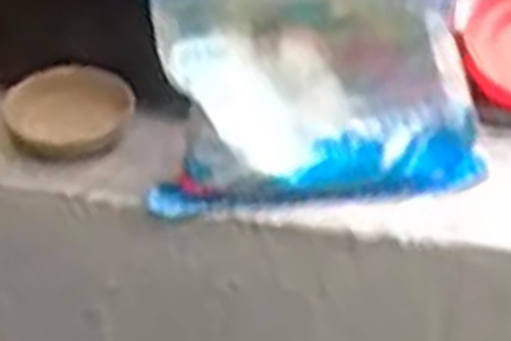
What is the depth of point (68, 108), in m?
0.726
